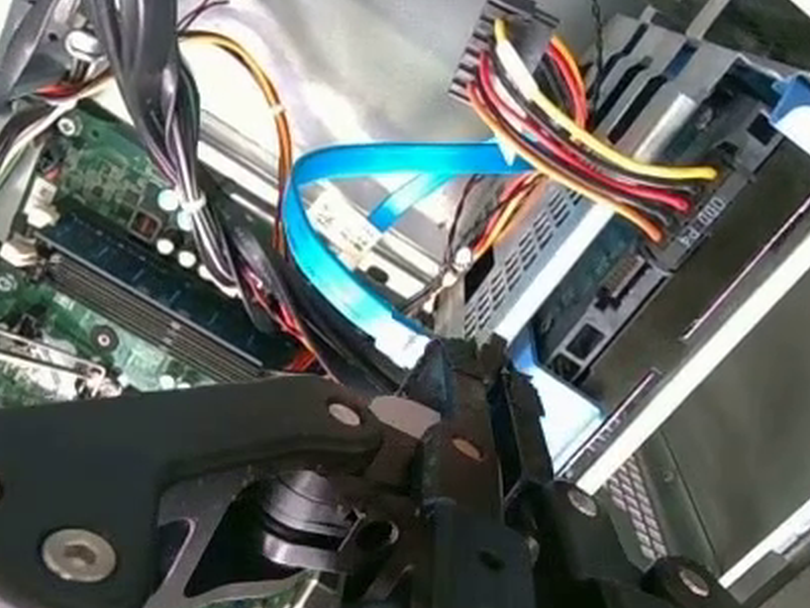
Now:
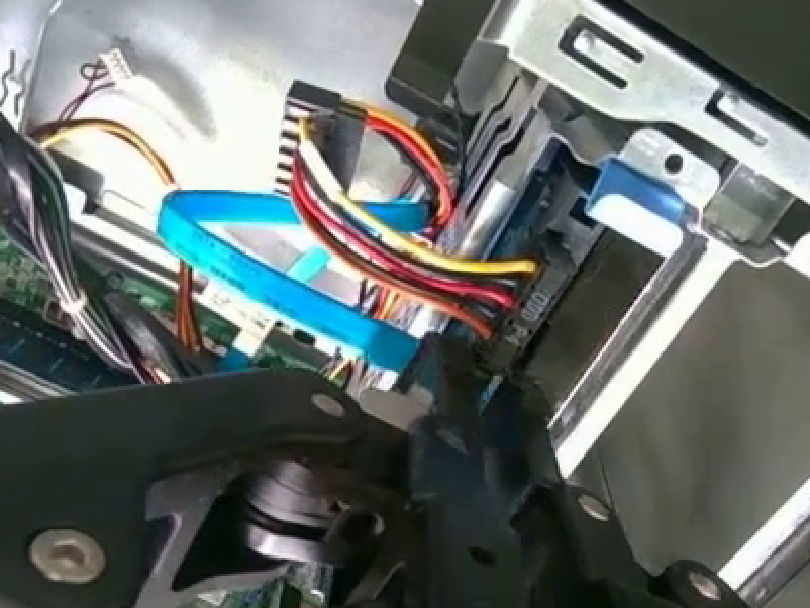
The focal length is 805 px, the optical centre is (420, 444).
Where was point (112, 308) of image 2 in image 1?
[223, 214]
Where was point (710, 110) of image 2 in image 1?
out of view
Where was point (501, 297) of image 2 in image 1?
[676, 202]
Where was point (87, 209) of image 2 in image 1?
hidden
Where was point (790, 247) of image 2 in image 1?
out of view
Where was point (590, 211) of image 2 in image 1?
[777, 122]
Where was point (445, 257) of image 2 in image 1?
[625, 159]
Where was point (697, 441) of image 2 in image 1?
[769, 391]
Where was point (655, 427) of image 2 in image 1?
[719, 381]
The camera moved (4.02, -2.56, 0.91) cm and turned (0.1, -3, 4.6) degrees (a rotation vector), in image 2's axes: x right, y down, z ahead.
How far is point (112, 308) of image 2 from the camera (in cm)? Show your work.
Match in image 1: (223, 214)
Lens distortion: small
Without the rotation = (223, 214) rotated by (-0.1, 3, -4.6) degrees = (250, 233)
Parallax in x = 250 − 112 = 138 px
Pixels from centre = 250 − 420 = -170 px
Depth = (focal length × move right − pixels from centre × move ahead) ÷ parallax = (805 × 4.02 − (-170) × 0.91) ÷ 138 = (3236.1 − (-154.7)) ÷ 138 = 3390.8 ÷ 138 = 24.6 cm
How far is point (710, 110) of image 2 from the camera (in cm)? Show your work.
Match in image 1: out of view, so can't triangulate
Depth ≈ 11.8 cm
